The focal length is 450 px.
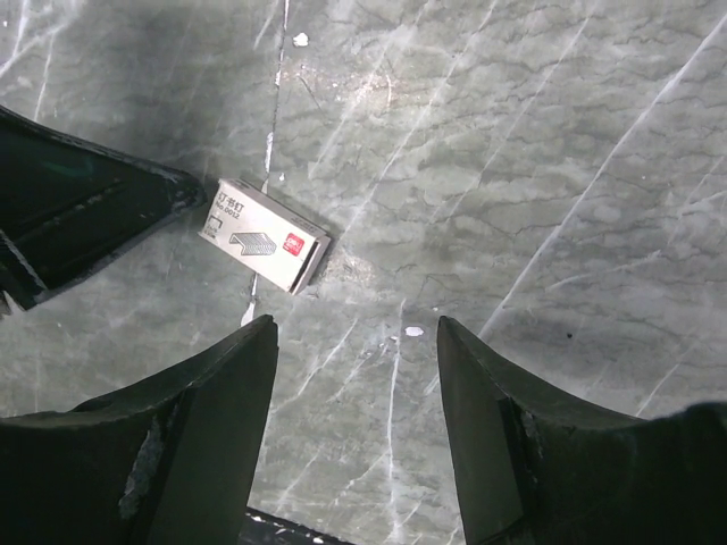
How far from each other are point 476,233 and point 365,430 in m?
0.12

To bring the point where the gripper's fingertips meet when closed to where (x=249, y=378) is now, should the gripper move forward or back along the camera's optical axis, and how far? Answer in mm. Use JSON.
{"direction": "back", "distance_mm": 34}

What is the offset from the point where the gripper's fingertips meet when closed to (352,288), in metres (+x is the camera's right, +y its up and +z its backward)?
(-0.004, 0.009, -0.068)

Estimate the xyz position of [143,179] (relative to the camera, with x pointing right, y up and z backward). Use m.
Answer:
(-0.096, 0.038, -0.187)

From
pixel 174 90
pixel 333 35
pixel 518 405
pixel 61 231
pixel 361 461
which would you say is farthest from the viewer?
pixel 361 461

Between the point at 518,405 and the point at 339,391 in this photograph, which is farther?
the point at 339,391

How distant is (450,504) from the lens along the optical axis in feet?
0.76

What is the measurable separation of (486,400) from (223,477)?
0.194ft

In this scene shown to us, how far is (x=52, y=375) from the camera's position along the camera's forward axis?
278 millimetres

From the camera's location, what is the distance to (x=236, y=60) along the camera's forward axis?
0.21 meters

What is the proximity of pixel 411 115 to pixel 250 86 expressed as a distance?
0.08m

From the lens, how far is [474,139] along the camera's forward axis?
0.19 m

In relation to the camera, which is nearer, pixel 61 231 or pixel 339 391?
pixel 61 231

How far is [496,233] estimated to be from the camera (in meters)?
0.20

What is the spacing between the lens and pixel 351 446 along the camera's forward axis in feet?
0.78

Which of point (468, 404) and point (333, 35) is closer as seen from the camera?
point (468, 404)

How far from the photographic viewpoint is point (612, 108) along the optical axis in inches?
6.90

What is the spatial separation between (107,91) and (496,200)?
0.20 meters

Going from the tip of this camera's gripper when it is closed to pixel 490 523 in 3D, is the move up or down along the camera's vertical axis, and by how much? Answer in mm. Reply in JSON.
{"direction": "down", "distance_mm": 28}

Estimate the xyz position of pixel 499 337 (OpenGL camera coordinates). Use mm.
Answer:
(59, -31, -206)

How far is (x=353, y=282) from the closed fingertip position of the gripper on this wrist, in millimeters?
69

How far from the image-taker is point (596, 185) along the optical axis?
183 millimetres

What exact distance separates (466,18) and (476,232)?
0.09 m

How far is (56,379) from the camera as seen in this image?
0.28 metres

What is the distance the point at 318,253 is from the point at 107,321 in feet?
0.47

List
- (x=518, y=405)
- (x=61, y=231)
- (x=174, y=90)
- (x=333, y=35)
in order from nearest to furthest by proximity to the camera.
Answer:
(x=518, y=405) < (x=61, y=231) < (x=333, y=35) < (x=174, y=90)

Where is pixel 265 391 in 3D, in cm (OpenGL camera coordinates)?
(-3.1, -3.6, -13.2)
